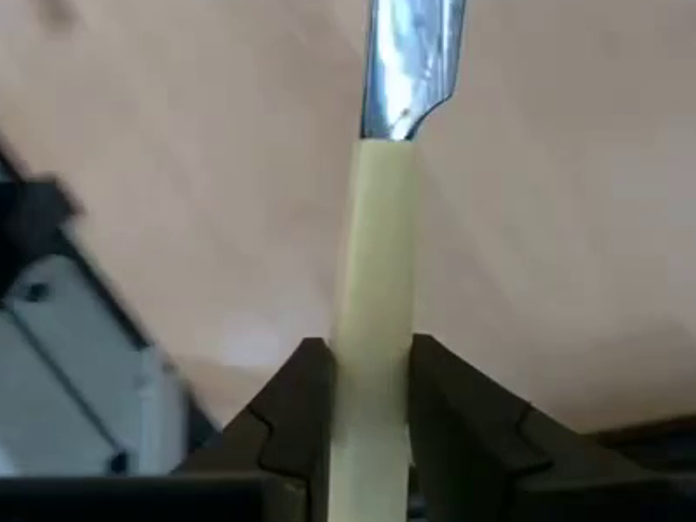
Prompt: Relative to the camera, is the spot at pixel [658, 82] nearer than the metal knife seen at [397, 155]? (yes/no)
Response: No

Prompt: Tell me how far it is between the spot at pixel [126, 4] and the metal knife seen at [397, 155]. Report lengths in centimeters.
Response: Approx. 17.3 centimeters

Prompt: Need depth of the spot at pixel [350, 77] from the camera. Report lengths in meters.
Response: Approx. 0.193 meters

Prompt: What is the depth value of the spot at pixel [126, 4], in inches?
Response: Approx. 8.4 inches

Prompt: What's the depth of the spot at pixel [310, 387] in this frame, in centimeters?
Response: Approx. 8.0 centimeters

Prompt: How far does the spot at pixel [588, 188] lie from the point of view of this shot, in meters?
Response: Approx. 0.181 meters

